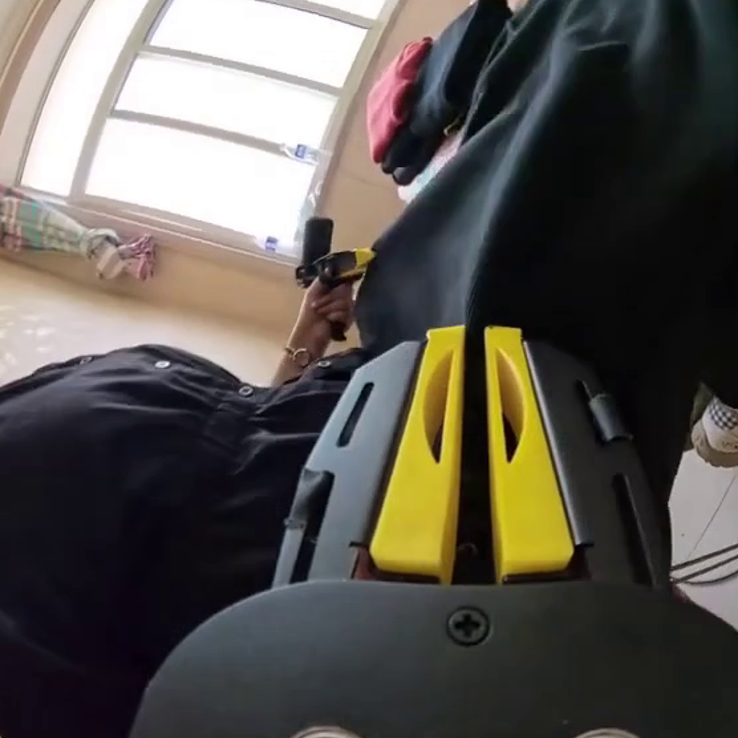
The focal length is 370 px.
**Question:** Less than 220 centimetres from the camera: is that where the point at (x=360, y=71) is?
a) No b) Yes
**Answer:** b

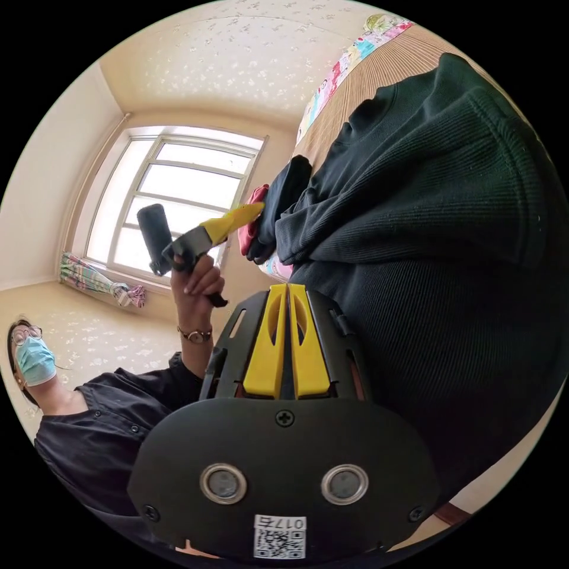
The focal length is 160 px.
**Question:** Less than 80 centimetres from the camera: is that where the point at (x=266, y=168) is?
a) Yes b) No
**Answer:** b

